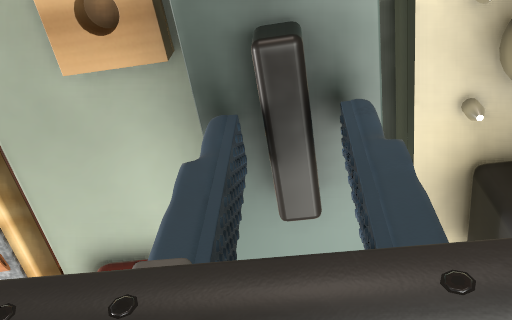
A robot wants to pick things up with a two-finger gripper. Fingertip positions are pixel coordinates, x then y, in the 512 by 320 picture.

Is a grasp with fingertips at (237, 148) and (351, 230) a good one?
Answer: No

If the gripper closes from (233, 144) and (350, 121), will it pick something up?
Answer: Yes

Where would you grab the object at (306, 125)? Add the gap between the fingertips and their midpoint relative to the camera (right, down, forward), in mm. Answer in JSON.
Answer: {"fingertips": [[235, 126], [344, 112]], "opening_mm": 39, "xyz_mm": [12, -14, 170]}

